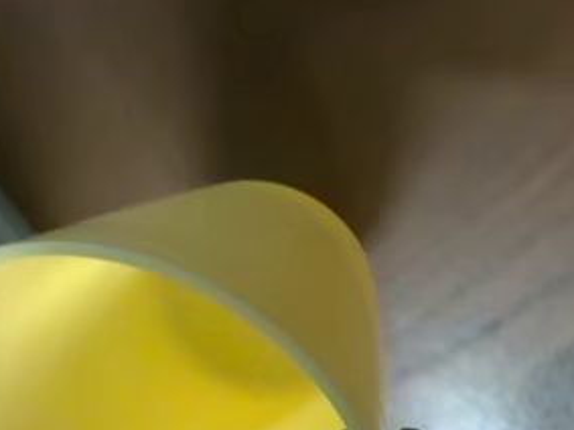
[request] Is the separation between pixel (477, 132) and the camera under 0.4m?
[reply] yes
[request] Is the separation between pixel (404, 216) and the camera under 0.08m?
[reply] no
[request] Is the separation between pixel (520, 295) and the camera under 0.4m?
[reply] yes
[request] Is the separation between pixel (282, 65) and the camera under 0.4m?
[reply] yes
[request] Is the separation between pixel (489, 396) and the camera under 0.4m?
[reply] yes
[request] Is the separation between pixel (252, 185) and the camera under 0.5m?
[reply] yes
